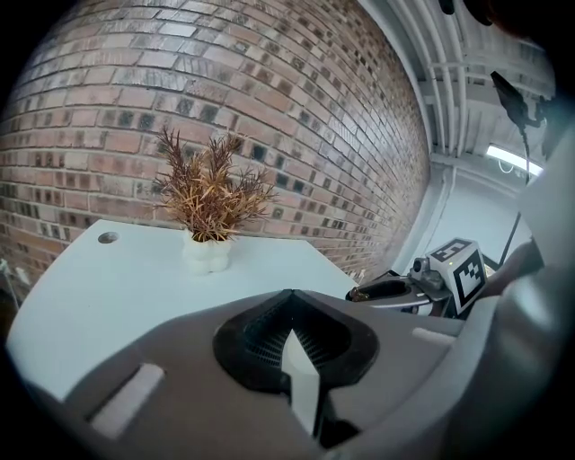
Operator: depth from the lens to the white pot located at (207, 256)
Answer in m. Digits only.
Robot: 0.234
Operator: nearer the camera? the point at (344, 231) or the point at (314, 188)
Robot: point at (314, 188)
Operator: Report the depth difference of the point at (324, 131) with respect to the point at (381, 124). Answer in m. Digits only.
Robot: -0.145
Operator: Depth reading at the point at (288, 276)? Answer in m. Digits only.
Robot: 0.357
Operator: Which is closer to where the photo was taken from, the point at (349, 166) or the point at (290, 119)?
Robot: point at (290, 119)
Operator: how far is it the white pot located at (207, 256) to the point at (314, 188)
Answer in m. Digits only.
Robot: 0.469
